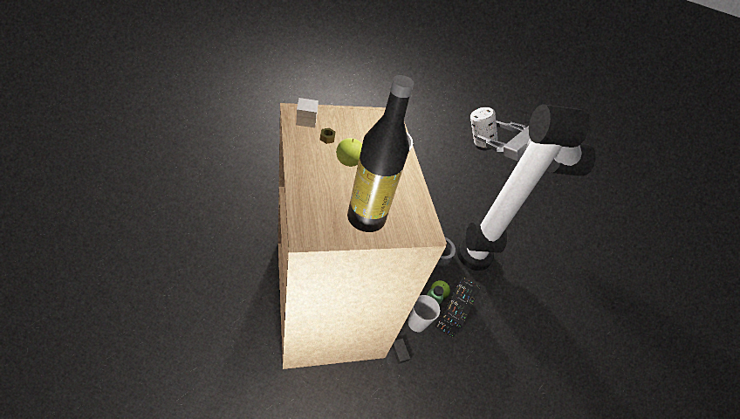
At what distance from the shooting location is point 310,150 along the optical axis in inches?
35.14

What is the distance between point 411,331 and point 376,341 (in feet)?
0.701

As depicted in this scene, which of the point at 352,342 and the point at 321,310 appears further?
the point at 352,342

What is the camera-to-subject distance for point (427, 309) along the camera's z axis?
1.287m

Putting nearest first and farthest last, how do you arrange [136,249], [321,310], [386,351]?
[321,310] < [386,351] < [136,249]

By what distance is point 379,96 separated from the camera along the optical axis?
208.2cm

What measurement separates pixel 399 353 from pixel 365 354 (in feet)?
0.356

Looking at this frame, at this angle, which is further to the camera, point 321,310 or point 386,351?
point 386,351

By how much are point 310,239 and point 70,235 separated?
995 mm

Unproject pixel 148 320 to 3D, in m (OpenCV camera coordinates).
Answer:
(-0.624, 0.314, 1.162)

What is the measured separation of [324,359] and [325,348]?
76 millimetres

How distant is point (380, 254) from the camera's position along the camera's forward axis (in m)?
0.769

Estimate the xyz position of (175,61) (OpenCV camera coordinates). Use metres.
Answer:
(-0.928, -0.707, 1.968)

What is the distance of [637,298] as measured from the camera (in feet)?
5.018

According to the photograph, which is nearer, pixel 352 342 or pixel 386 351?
pixel 352 342

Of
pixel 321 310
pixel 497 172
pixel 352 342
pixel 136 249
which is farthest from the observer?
pixel 497 172

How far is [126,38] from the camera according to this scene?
2017mm

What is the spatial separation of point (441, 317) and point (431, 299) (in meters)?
0.062

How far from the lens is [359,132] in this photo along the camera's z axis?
3.161ft

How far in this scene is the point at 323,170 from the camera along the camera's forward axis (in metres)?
0.860

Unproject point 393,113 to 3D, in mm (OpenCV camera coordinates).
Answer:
(34, -140, 599)

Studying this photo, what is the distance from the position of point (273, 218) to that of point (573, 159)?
39.05 inches

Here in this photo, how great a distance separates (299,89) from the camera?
200.0 centimetres
